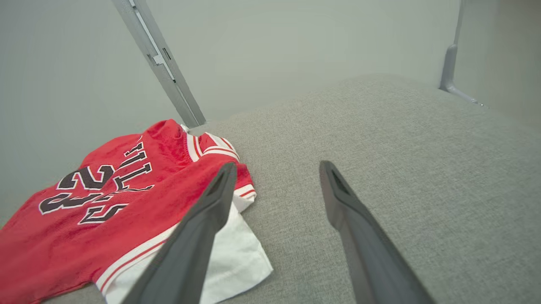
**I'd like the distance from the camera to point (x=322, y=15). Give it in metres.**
Around 0.631 m.

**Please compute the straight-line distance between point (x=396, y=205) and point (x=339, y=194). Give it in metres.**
I'd say 0.129 m.

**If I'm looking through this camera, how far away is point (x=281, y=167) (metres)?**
That's 0.247 m.

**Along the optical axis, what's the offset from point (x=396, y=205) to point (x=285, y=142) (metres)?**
Point (x=285, y=142) is 0.109 m farther back.

